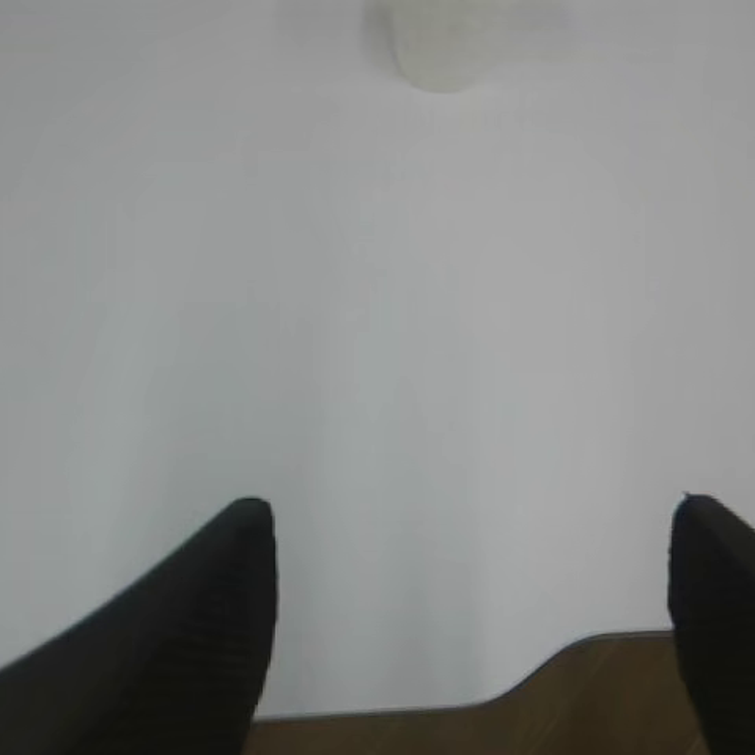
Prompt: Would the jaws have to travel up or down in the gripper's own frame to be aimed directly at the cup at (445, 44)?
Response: up

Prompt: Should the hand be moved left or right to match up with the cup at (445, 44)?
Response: left

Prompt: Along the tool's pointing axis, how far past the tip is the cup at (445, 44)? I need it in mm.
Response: 351

